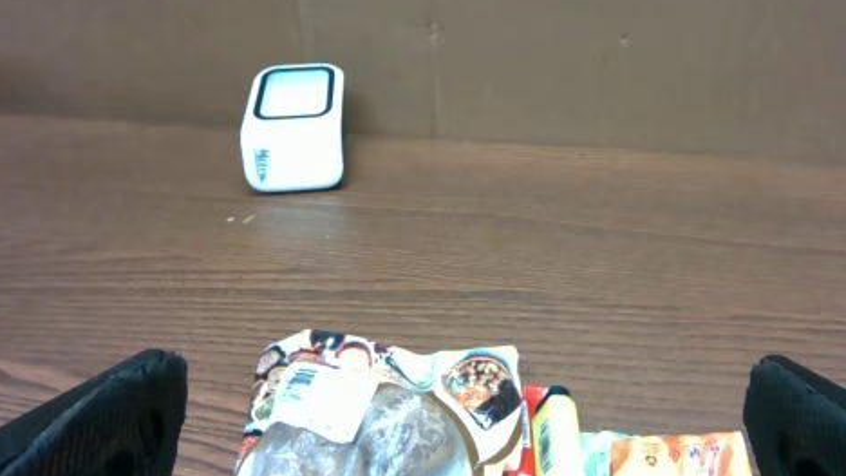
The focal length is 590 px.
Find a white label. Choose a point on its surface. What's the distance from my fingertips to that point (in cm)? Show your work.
Where the fingertips would meet: at (467, 383), depth ≈ 9.5 cm
White label: at (326, 393), depth ≈ 28.4 cm
Ahead = object depth - fingertip depth = 28.4 - 9.5 = 18.9 cm
Right of the fingertips ≈ -6.9 cm
Down from the fingertips ≈ 7.5 cm
Distance = sqrt(ahead^2 + right^2 + down^2) = sqrt(18.9^2 + (-6.9)^2 + 7.5^2) = 21.5 cm
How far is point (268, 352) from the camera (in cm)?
32.0
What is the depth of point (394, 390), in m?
0.288
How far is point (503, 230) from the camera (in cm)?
48.2
